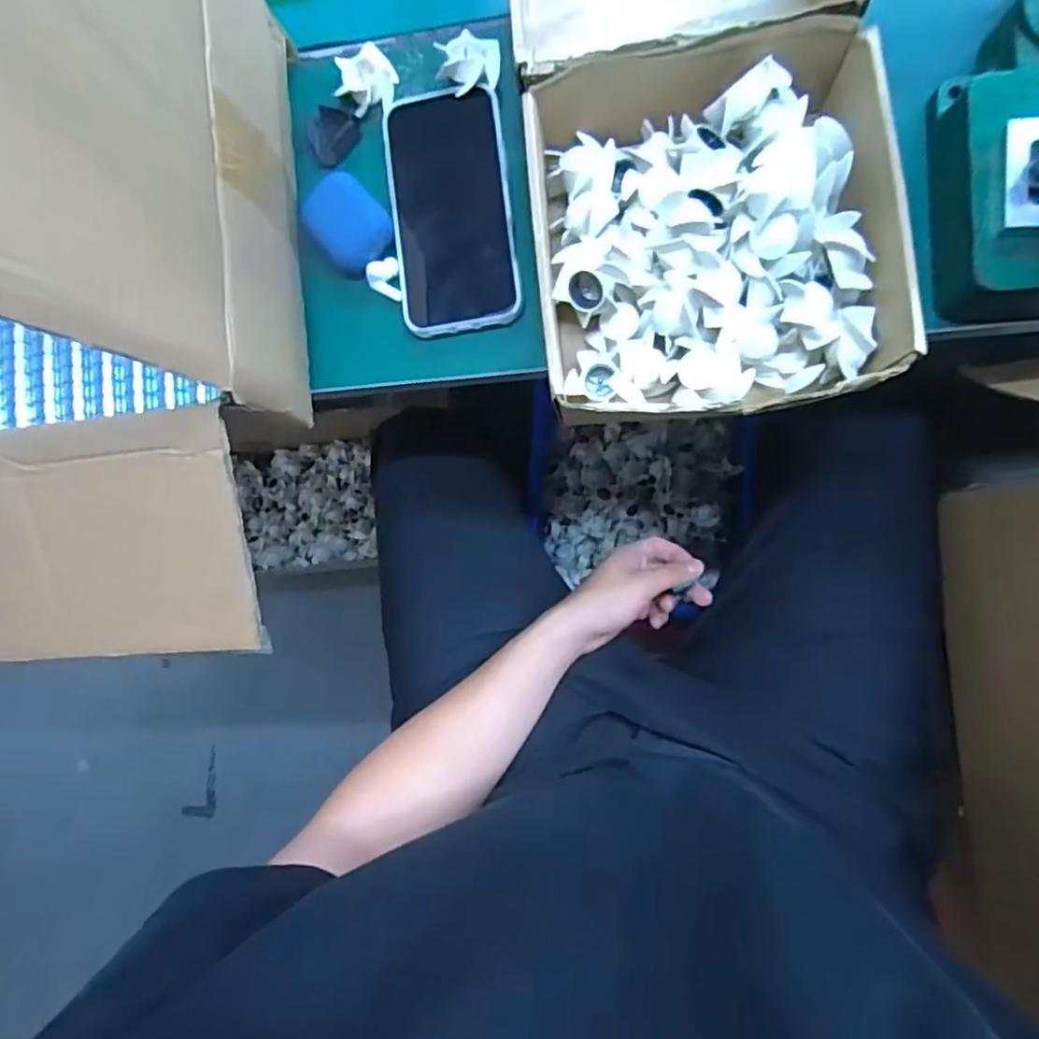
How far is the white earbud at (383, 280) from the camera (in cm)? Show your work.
Edge pixels: (391, 256), (391, 300)
Real size ≈ 3.1 cm
Size in the image = 300 - 256 = 44 px
Focal length ≈ 620 px
Distance from the camera = focal length * real size / size in the image = 620 * 3.1 / 44 = 43.7 cm
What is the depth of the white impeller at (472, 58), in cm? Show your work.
Edge pixels: (464, 28), (464, 95)
Real size ≈ 4.6 cm
Size in the image = 95 - 28 = 67 px
Distance from the camera = focal length * real size / size in the image = 620 * 4.6 / 67 = 42.6 cm
